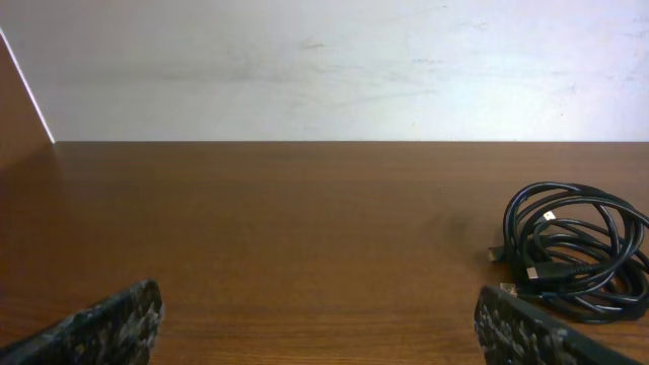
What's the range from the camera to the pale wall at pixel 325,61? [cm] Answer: 56.4 centimeters.
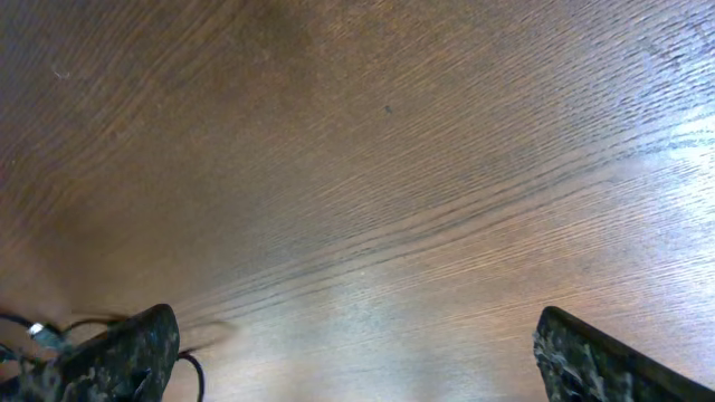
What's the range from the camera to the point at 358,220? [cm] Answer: 23.8 centimeters.
